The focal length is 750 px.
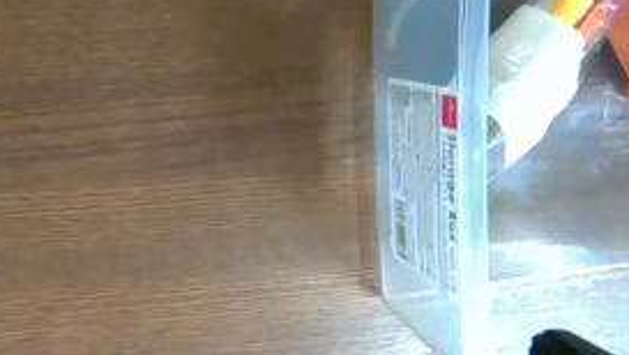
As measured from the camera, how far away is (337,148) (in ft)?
1.178

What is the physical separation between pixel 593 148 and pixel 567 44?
10.9 cm

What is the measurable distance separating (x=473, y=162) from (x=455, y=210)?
2.1 cm

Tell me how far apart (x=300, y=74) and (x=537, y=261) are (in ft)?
0.531

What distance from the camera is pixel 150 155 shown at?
0.326 m

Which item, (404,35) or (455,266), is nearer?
(455,266)

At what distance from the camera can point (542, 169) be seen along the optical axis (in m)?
0.403

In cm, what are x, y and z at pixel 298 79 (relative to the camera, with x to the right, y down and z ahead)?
(-0.8, -4.5, 34.5)

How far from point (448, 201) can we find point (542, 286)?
15.5cm

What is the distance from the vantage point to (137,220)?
0.329 m

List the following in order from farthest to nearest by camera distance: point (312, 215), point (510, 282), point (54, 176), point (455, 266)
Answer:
point (510, 282) → point (312, 215) → point (54, 176) → point (455, 266)

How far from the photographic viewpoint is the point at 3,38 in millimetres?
292

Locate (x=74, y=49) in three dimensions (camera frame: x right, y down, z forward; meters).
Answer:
(-0.102, -0.054, 0.304)

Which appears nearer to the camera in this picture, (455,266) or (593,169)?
(455,266)

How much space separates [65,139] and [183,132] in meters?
0.052

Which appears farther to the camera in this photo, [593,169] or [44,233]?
[593,169]

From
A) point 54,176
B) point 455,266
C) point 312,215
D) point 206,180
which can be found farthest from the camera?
point 312,215

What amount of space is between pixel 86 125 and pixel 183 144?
0.044 metres

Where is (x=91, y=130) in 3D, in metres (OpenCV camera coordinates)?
(-0.097, -0.020, 0.314)

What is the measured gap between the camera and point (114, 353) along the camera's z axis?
1.108 ft

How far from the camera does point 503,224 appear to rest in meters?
0.400

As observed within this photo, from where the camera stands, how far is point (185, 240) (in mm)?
340

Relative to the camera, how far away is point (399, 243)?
34.4cm
